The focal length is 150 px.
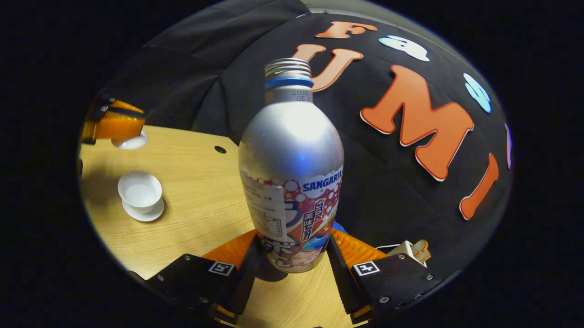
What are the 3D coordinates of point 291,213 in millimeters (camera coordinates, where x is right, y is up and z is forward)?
(1, -22, 79)

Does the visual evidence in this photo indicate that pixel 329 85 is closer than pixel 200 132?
Yes

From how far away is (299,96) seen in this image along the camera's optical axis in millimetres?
71

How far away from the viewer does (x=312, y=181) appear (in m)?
0.070

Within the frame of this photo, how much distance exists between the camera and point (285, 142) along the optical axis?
0.065m

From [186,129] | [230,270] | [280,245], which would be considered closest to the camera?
[230,270]

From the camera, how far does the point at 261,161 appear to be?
0.069 meters

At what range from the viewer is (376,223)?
15.78 inches

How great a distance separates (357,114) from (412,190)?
30.1 cm

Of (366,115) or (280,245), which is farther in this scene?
(366,115)

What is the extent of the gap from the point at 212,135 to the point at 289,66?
0.716 meters

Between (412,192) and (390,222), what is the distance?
128 millimetres

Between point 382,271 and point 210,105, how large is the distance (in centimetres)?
82.0

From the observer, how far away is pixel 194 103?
561 millimetres

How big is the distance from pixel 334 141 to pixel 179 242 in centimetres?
27.6

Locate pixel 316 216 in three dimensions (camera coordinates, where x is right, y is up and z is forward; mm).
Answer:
(16, -25, 84)

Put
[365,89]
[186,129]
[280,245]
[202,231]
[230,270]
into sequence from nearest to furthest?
[230,270] → [280,245] → [202,231] → [365,89] → [186,129]

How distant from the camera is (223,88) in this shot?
0.541m

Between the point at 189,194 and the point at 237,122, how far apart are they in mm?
448

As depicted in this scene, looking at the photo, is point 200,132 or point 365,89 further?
point 200,132

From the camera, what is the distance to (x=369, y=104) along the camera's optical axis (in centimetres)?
34.9

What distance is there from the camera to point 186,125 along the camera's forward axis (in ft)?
1.978

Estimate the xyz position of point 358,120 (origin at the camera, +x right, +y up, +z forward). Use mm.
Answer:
(203, 192, 381)
